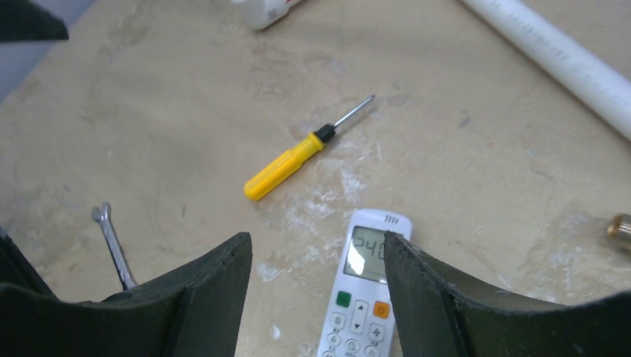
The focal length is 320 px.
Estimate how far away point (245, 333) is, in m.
0.253
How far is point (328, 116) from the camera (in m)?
0.311
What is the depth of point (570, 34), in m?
0.271
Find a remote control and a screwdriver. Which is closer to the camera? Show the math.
Remote control: at (358, 329), depth ≈ 21.0 cm
Screwdriver: at (288, 163), depth ≈ 28.3 cm
Comparison: 21.0 < 28.3
Closer to the camera: remote control
